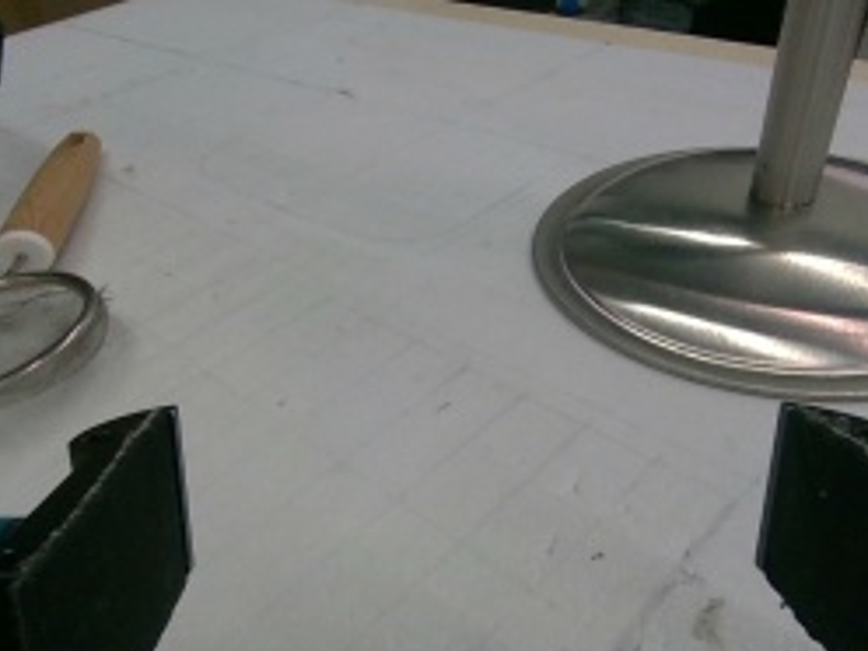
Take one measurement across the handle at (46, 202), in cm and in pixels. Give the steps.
Actual span ≈ 2.2 cm
Edge pixels: (26, 191), (75, 219)
Span in the image = √((75 - 26)² + (219 - 191)²) = 56 px
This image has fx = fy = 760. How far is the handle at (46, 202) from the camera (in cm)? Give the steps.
Distance from the camera = focal length · actual span / span in the image = 760 · 2.2 / 56 = 29.9 cm
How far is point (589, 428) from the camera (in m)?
0.189
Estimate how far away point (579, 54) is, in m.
0.401
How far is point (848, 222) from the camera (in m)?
0.221
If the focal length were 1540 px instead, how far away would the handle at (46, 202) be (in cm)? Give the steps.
Distance from the camera = focal length · actual span / span in the image = 1540 · 2.2 / 56 = 60.5 cm
